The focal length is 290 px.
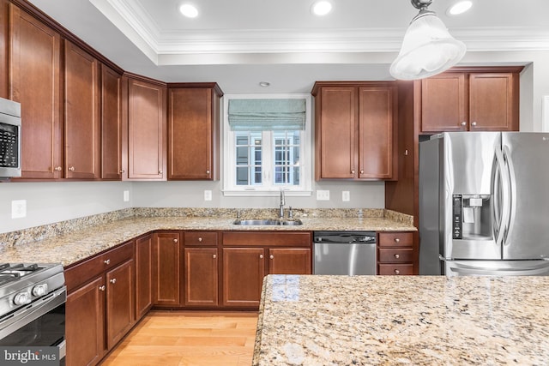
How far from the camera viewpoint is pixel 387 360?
619mm

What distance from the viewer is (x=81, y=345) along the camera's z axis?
174cm

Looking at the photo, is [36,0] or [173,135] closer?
[36,0]

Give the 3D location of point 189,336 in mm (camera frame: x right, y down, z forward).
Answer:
(-717, 1290, 2455)

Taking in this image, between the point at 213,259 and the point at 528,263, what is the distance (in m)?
2.61

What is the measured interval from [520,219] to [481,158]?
0.56m

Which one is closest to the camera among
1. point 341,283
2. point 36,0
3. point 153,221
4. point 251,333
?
point 341,283

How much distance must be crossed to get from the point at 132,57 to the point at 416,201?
2.78 metres

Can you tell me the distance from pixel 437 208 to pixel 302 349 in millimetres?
2137

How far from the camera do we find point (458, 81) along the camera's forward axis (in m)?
2.66

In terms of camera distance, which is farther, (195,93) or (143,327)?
(195,93)

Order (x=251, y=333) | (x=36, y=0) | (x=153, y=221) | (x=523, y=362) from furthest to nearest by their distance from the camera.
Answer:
(x=153, y=221)
(x=251, y=333)
(x=36, y=0)
(x=523, y=362)

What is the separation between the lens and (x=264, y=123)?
3.43m

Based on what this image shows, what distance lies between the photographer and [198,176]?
311 cm

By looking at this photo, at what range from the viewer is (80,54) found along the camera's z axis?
86.6 inches

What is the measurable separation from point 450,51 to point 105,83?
2.58 meters

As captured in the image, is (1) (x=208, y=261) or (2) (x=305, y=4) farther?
(1) (x=208, y=261)

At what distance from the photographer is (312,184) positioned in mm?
3436

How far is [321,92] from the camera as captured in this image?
3.05 metres

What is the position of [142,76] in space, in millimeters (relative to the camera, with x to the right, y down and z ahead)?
(-1310, -1058, 2906)

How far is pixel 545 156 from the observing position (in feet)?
7.41

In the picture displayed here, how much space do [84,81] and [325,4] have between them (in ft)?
6.28

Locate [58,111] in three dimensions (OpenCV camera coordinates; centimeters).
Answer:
(-146, -48, 198)
